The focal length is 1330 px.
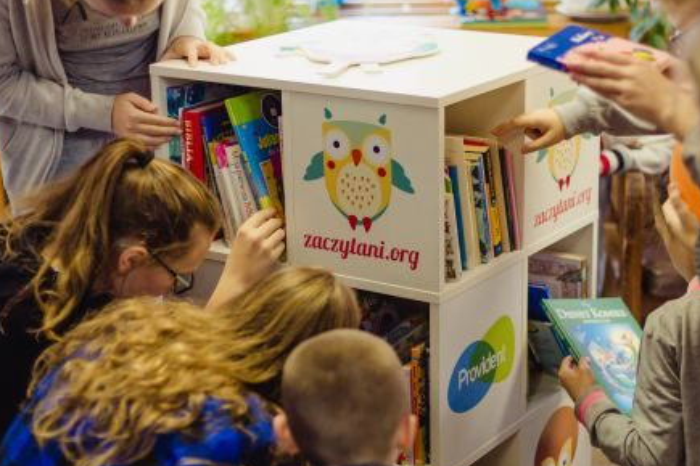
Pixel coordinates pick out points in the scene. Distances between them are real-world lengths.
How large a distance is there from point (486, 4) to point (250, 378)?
2422mm

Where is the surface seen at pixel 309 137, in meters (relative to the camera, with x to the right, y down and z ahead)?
(-0.07, -0.17, 2.31)

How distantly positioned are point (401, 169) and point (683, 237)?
47 cm

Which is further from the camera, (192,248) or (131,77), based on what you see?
(131,77)

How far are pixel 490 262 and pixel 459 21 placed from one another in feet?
5.64

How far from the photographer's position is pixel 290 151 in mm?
2344

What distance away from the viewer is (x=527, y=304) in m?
2.57

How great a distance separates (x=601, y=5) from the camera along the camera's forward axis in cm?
371

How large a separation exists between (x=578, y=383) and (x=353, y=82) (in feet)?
2.23

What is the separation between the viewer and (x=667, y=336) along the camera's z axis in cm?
213

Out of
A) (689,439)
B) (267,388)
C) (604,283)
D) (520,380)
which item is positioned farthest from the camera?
(604,283)

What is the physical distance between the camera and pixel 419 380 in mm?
2351

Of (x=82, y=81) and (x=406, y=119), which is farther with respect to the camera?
(x=82, y=81)

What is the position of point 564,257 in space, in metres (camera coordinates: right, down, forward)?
(0.43, 0.05, 2.69)

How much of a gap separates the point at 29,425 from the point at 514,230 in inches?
40.0

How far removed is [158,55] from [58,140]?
0.26 meters

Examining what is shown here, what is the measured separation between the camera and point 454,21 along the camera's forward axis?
13.1 feet

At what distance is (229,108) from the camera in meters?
2.39

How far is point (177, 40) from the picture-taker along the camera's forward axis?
2.57 meters

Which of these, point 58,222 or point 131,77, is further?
point 131,77

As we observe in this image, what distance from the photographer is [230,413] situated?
1.69 meters

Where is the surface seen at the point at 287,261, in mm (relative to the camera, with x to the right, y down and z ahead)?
(-113, 51, 2419)

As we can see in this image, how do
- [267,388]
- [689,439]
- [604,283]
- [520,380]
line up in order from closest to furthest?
[267,388]
[689,439]
[520,380]
[604,283]
